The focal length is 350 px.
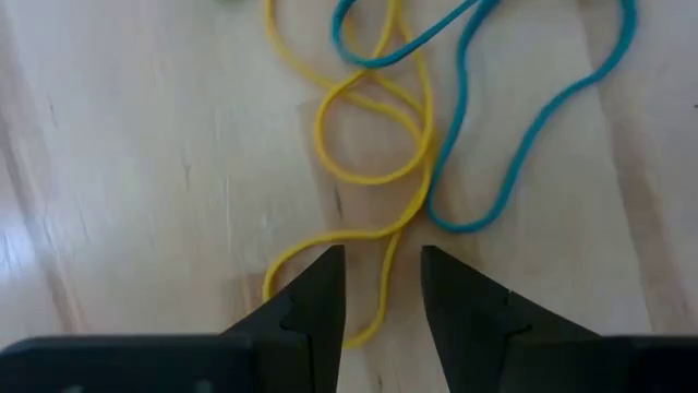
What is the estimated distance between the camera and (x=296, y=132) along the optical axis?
111 millimetres

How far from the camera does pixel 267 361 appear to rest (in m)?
0.038

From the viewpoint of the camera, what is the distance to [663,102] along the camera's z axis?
3.93 inches

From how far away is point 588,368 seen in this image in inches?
1.62

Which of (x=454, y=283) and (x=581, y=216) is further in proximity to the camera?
(x=581, y=216)

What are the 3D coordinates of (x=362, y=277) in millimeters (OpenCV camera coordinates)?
(3, 25, 112)

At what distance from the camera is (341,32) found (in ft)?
0.350

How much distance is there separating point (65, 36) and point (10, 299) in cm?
9.5

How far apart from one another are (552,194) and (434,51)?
55 mm

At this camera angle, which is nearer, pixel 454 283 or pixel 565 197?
pixel 454 283

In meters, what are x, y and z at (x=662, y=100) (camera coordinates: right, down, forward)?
(0.089, -0.028, 0.100)

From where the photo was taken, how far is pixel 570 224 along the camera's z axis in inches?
4.13

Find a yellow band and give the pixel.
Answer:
(392, 257)

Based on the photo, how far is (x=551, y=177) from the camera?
10.4cm

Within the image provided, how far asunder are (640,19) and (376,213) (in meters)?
0.093

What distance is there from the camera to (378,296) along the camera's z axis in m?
0.112

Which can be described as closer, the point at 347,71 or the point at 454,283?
the point at 454,283

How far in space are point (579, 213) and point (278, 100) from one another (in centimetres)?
9.8
